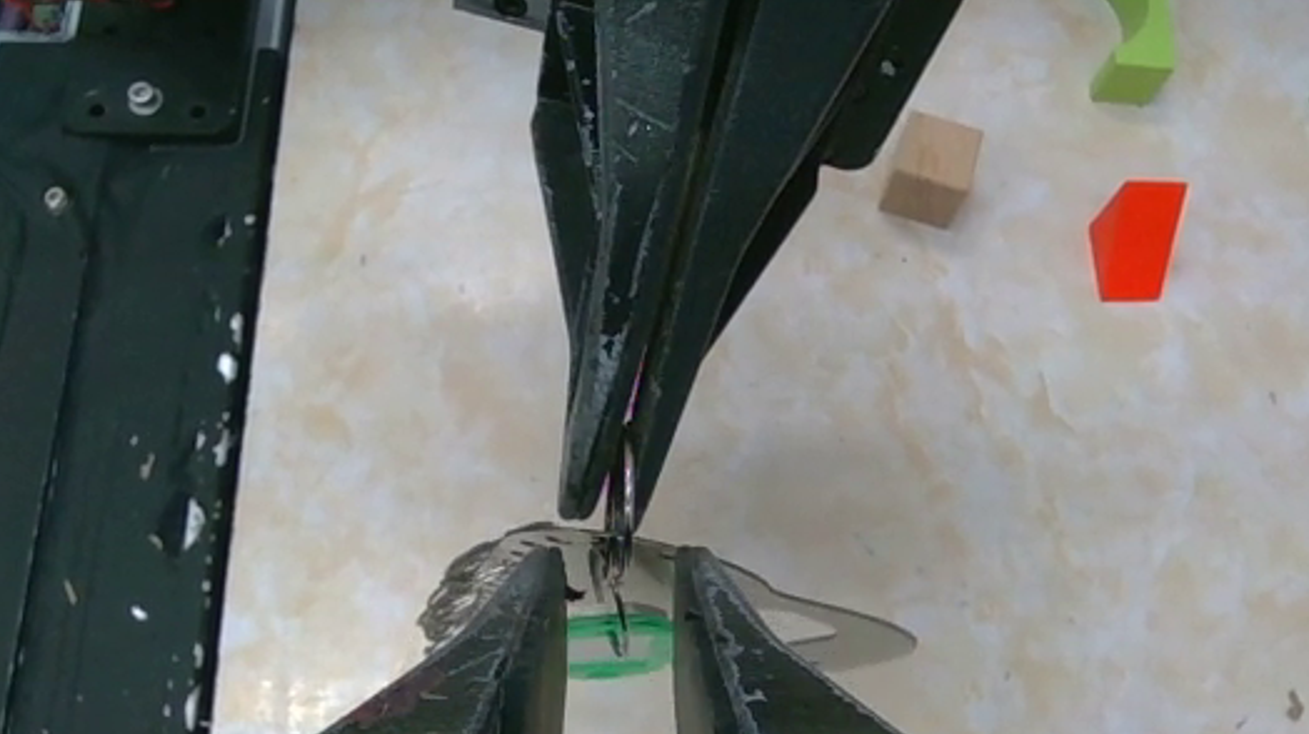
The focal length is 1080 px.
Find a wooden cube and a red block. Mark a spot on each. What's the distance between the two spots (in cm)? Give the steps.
Wooden cube: at (940, 146), depth ≈ 42.1 cm
Red block: at (1137, 220), depth ≈ 41.9 cm
Difference across the image ≈ 8.2 cm
Depth difference = 42.1 − 41.9 = 0.2 cm
Total distance = √(difference across the image² + depth difference²) = √(8.2² + 0.2²) = 8.2 cm
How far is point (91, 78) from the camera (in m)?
0.439
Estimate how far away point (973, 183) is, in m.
0.451
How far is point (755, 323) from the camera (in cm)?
42.5
